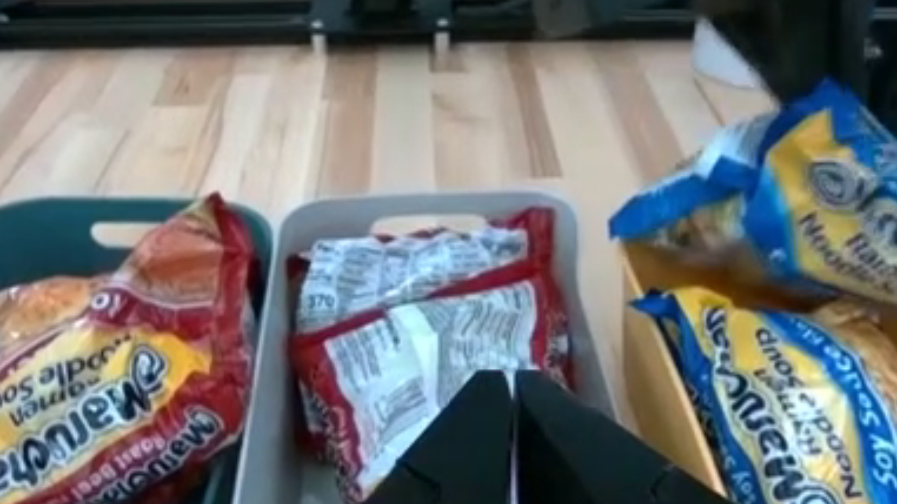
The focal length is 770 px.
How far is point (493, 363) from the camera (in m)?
0.290
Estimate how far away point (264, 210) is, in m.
0.488
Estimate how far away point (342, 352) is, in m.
0.302
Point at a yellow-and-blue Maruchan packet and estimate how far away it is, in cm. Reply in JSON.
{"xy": [851, 217], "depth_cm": 27.3}
